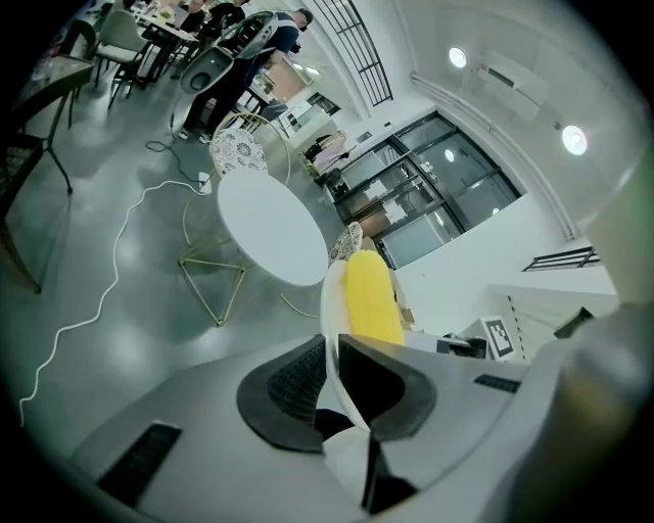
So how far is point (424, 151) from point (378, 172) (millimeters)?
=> ~1494 mm
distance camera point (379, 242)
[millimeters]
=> ~3794 mm
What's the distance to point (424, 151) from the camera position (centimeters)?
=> ~337.6 cm
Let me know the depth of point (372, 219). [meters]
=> ~3.914 m
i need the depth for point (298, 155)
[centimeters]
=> ~406.5 cm
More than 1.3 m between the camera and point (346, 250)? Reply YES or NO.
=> NO
